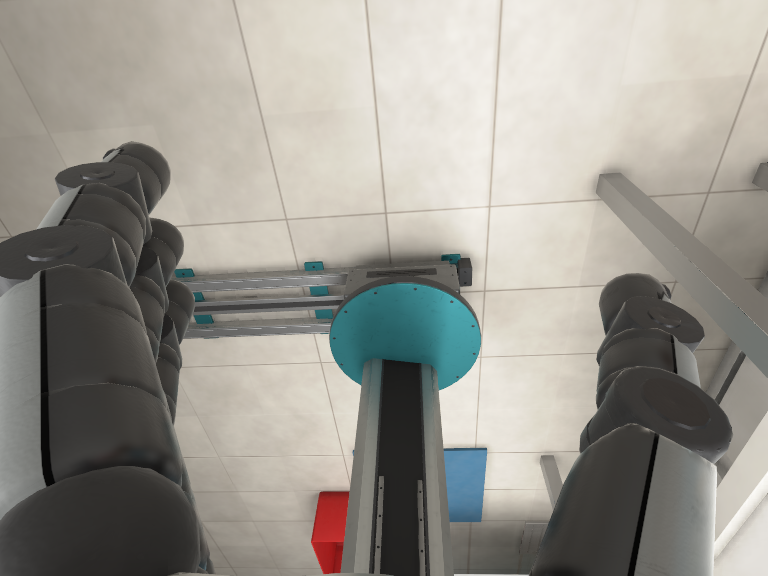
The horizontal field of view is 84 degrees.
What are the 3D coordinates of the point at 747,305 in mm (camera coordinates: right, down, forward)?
(579, 28, 678)

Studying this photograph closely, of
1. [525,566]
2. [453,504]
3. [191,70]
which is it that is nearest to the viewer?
[191,70]

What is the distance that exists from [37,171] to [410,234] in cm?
109.5

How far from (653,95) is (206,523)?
2.802 metres

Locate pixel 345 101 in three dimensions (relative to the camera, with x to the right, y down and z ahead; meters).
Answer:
(-0.098, -0.475, 1.082)

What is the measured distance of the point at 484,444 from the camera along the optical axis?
1877mm

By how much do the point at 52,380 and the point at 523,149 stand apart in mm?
1220

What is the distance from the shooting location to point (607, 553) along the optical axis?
0.199 feet

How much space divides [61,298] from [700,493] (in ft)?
0.339

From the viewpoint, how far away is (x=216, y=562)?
8.829 ft

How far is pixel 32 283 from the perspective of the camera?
6.2cm

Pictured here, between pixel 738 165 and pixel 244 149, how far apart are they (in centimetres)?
132.8

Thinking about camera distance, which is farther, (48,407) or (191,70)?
(191,70)

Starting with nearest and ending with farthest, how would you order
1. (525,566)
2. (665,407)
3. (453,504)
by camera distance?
1. (665,407)
2. (453,504)
3. (525,566)

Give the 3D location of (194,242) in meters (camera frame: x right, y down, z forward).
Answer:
(-0.598, -0.143, 1.341)

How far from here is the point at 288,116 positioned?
110.9cm

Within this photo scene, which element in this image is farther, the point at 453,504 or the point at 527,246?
the point at 453,504

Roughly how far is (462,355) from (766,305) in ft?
2.281

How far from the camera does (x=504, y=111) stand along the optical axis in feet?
3.545

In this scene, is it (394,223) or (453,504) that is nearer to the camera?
(394,223)

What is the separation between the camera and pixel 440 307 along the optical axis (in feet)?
3.724

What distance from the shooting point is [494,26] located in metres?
0.976

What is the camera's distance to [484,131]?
1.111 metres
